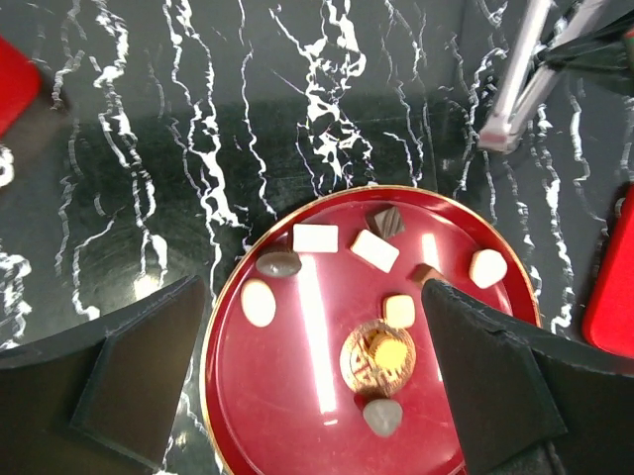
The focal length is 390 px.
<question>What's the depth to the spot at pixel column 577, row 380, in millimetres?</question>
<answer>That's 64 millimetres.</answer>
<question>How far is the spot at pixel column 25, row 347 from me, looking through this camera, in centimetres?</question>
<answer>It's about 8.0 centimetres away.</answer>
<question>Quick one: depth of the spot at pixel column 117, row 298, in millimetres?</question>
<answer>The camera is 299 millimetres from the spot at pixel column 117, row 298.</answer>
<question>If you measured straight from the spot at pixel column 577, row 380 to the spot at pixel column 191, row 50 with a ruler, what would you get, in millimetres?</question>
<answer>Estimated: 330 millimetres.</answer>
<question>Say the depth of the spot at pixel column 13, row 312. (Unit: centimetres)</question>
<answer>The depth is 28.4 centimetres.</answer>
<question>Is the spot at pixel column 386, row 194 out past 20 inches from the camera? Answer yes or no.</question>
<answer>no</answer>
